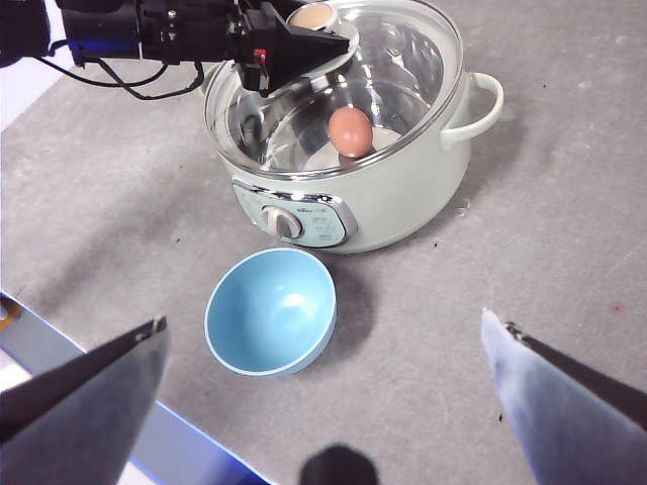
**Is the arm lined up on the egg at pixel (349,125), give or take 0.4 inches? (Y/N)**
N

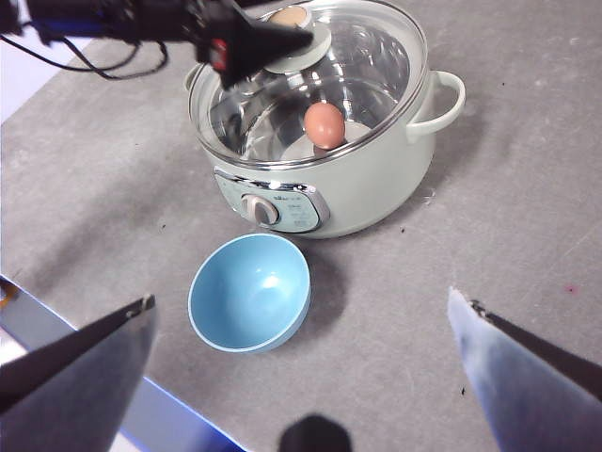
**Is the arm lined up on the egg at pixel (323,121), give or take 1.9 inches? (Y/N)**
Y

